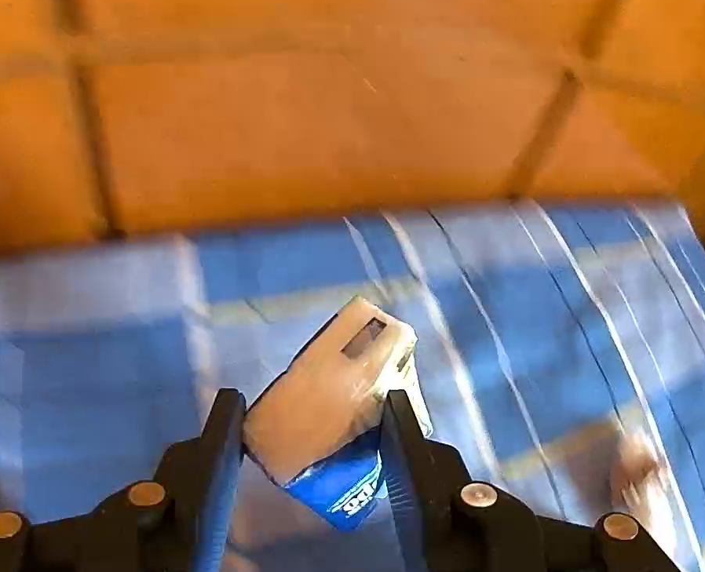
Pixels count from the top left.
If I'm looking through this camera, how far away is the tissue pack seen at (334, 398)? The tissue pack seen at (334, 398) sits about 11.9 centimetres away.
the depth at the blue checked bedspread seen at (39, 355)? Somewhere near 26.4 centimetres.
Measure the tissue pack seen at (334, 398) to the blue checked bedspread seen at (39, 355), straight line. My estimate is 24.5 centimetres.
